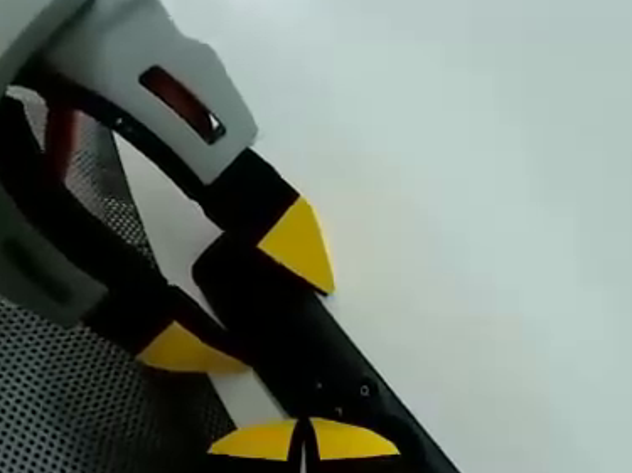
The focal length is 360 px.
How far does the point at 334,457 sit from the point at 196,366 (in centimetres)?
6.5

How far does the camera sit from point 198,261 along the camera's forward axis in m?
0.150

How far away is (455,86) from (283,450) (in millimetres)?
179

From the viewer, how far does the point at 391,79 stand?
17.3cm

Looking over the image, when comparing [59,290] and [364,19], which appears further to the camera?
[364,19]

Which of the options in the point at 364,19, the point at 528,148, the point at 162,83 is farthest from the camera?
the point at 364,19

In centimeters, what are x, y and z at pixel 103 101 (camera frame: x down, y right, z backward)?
(-3.2, -4.8, -6.7)

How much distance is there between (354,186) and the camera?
0.523ft

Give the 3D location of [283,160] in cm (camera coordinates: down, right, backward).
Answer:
(-3.7, -1.5, -16.9)

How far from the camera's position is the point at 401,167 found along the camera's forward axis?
0.158 meters

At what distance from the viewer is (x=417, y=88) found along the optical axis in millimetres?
169

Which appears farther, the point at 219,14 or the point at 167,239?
the point at 219,14

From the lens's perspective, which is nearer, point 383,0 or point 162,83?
point 162,83

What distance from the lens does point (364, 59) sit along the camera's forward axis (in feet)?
0.589

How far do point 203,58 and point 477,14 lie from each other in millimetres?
193

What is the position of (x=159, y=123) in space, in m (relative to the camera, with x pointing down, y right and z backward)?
(-0.028, -0.038, -0.078)

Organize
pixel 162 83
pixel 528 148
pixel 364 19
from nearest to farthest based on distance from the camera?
pixel 162 83 < pixel 528 148 < pixel 364 19

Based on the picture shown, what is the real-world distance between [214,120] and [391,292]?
9.7 cm

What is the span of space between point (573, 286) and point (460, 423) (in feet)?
0.256

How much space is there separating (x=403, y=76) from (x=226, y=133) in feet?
0.403

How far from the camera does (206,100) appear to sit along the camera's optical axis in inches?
3.27

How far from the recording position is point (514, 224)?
0.141 meters

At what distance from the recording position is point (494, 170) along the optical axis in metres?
0.149
